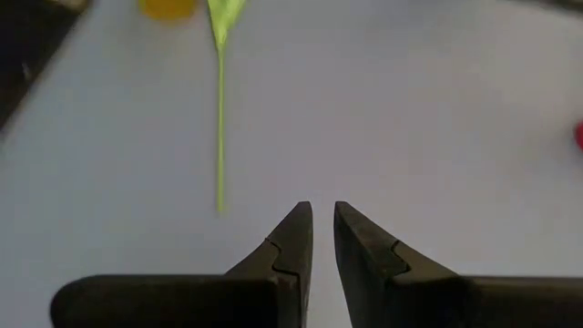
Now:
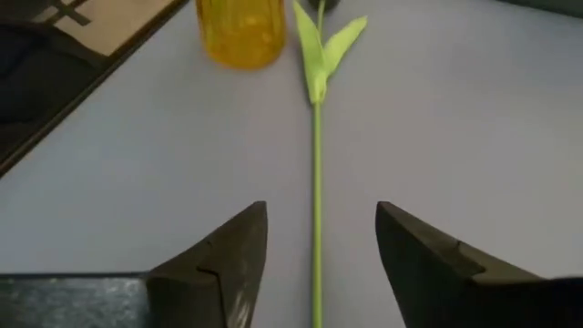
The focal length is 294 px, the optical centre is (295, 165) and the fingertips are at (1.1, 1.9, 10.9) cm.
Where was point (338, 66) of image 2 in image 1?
[238, 17]
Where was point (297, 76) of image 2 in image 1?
[207, 29]
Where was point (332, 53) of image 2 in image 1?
[233, 9]
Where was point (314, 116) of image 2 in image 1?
[219, 63]
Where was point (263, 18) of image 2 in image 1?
out of view
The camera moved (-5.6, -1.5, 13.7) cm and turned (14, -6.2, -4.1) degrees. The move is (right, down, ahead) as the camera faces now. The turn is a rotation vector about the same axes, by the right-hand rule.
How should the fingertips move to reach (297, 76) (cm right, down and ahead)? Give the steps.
In image 1: (207, 29)
Lens distortion: small
With the camera's turn undone = (207, 29) rotated by (-14, 6.2, 4.1) degrees = (253, 107)
Disparity in x = 253 - 297 = -44 px
Pixels from centre = 253 - 295 = -42 px
Depth = (focal length * move right - pixels from centre * move ahead) / disparity = (294 * (-5.6) - (-42) * 13.7) / (-44) = (-1646.4 - (-575.4)) / (-44) = -1071 / (-44) = 24.3 cm
Right of the camera = (x - centre x) * depth / focal length = (297 - 295) * 24.3 / 294 = 0.2 cm
Down from the camera = (y - centre y) * depth / focal length = (76 - 165) * 24.3 / 294 = -7.4 cm
From the fingertips = (right, down, depth) - fingertips = (0.2, -7.4, 24.3) - (1.1, 1.9, 10.9) = (-0.9, -9.3, 13.4) cm
Is that point where the fingertips would close? no
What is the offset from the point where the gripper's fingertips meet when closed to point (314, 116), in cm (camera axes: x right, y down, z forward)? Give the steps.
In image 1: (219, 63)
Lens distortion: small
With the camera's turn undone = (219, 63) rotated by (-14, 6.2, 4.1) degrees = (260, 136)
Disparity in x = 260 - 314 = -54 px
Pixels from centre = 260 - 295 = -35 px
Depth = (focal length * move right - pixels from centre * move ahead) / disparity = (294 * (-5.6) - (-35) * 13.7) / (-54) = (-1646.4 - (-479.5)) / (-54) = -1166.9 / (-54) = 21.6 cm
Right of the camera = (x - centre x) * depth / focal length = (314 - 295) * 21.6 / 294 = 1.4 cm
Down from the camera = (y - centre y) * depth / focal length = (116 - 165) * 21.6 / 294 = -3.6 cm
From the fingertips = (right, down, depth) - fingertips = (1.4, -3.6, 21.6) - (1.1, 1.9, 10.9) = (0.3, -5.5, 10.7) cm
Is that point where the fingertips would close? no
